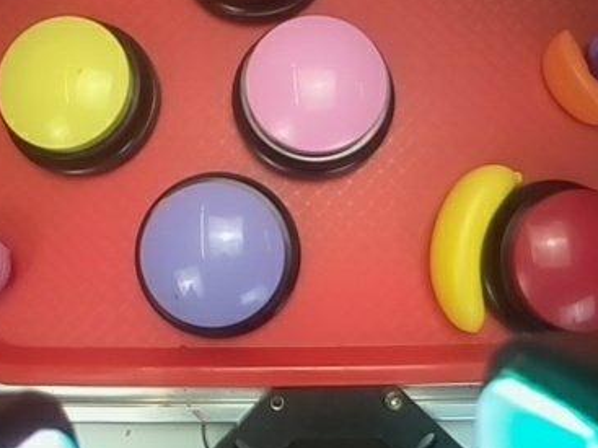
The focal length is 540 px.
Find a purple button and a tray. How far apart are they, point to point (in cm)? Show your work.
Purple button: at (217, 253), depth ≈ 25.3 cm
Tray: at (445, 12), depth ≈ 30.4 cm
Offset in the image plane ≈ 18.4 cm
Depth offset = 30.4 − 25.3 = 5.1 cm
Distance = √(offset in the image plane² + depth offset²) = √(18.4² + 5.1²) = 19.1 cm
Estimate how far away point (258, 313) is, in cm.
26.3
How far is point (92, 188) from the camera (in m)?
0.292
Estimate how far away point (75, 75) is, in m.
0.260
